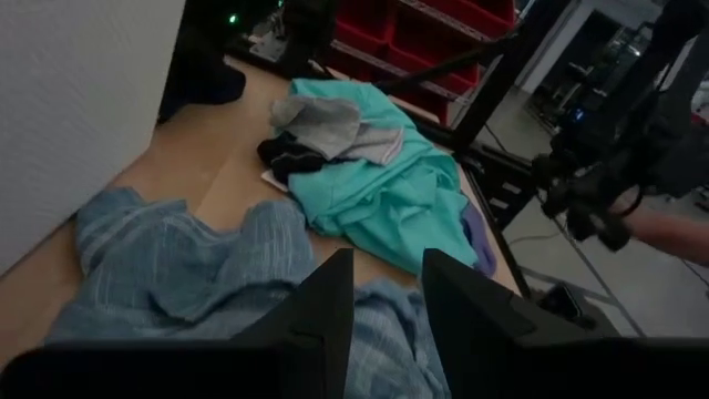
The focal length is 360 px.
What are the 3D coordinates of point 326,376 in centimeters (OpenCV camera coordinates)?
(-0.5, 3.0, 6.2)

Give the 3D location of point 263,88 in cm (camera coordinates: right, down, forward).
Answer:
(-15.3, -18.7, 58.5)

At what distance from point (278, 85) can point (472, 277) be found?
0.597m

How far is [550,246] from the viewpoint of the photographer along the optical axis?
263.8cm

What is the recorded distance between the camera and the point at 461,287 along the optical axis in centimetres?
7.8

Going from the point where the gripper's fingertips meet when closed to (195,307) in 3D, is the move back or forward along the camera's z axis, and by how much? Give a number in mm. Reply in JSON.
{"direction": "forward", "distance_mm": 69}

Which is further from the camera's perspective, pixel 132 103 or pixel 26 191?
pixel 132 103

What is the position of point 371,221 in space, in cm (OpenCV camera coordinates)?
(1.5, 1.8, 36.2)

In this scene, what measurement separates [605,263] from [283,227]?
11.044 ft

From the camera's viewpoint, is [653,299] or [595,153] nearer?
[595,153]

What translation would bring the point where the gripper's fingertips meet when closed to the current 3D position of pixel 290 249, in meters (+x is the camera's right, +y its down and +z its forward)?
(-0.040, 0.002, 0.053)

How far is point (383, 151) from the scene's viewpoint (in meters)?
0.409

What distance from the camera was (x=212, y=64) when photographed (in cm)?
39.8

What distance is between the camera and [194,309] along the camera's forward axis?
174 millimetres

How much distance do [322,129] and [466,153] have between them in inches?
17.02

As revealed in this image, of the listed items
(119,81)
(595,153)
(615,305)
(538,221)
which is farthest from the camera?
(538,221)

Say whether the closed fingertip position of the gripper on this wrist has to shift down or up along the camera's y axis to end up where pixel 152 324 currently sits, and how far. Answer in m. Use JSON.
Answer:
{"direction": "down", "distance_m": 0.040}

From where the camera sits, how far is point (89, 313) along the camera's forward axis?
0.554 feet

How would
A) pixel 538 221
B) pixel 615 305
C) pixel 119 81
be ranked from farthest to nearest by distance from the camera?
1. pixel 538 221
2. pixel 615 305
3. pixel 119 81

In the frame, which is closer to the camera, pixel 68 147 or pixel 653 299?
pixel 68 147

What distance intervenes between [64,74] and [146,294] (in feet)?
0.406

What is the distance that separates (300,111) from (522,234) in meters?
2.555

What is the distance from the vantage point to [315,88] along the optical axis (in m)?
0.466

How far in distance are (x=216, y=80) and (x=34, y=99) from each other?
283mm

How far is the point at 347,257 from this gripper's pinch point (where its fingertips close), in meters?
0.019

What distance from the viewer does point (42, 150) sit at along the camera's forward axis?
0.197 meters

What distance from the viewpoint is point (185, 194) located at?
327 millimetres
